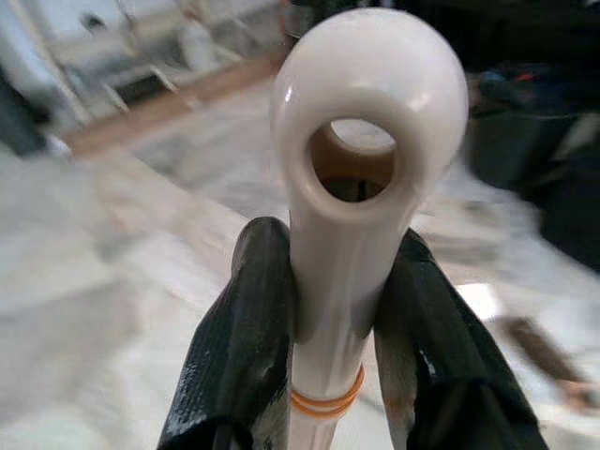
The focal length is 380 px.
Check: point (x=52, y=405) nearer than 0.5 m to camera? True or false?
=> false
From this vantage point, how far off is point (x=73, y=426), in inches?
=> Roughly 32.1 in from the viewpoint.
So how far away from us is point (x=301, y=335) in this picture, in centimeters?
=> Estimated at 8.9 cm.
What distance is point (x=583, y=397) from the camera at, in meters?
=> That's 0.741 m.
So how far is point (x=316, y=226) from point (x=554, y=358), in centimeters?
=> They're about 91.8 cm apart.
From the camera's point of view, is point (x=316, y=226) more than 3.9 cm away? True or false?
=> true
